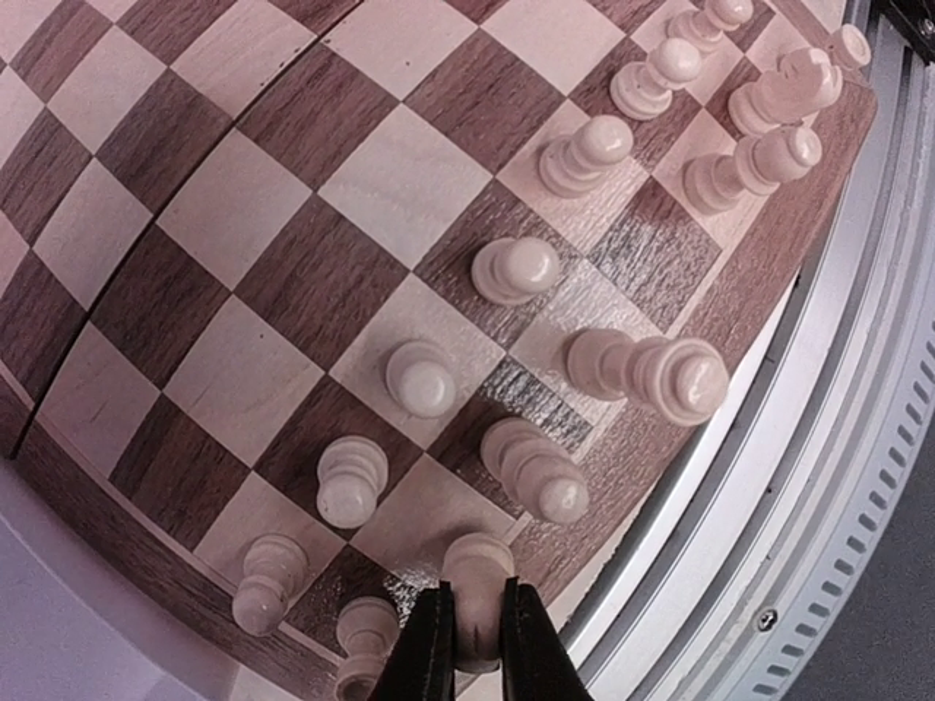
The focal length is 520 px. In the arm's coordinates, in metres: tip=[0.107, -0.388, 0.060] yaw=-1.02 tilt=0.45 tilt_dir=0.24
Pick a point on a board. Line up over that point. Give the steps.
Board: pixel (254, 190)
Spot straight below the gripper: (475, 606)
Error right in the image ≈ -0.046 m
Error up in the image ≈ 0.089 m
Image right, in the arm's axes = (cos(yaw), sin(yaw)) = (cos(-1.02), sin(-1.02)) = (0.523, -0.852)
Image up, in the arm's axes = (-sin(yaw), cos(yaw)) = (0.852, 0.523)
Move = error right × image right + error up × image up = -0.046 × (0.523, -0.852) + 0.089 × (0.852, 0.523) = (0.052, 0.086) m
Target = tip + move = (0.107, -0.388) + (0.052, 0.086) = (0.159, -0.302) m
Length of the move = √(0.052² + 0.086²) = 0.100 m
Lined up to begin with (within 0.02 m)? 0.100 ≥ 0.02, so no
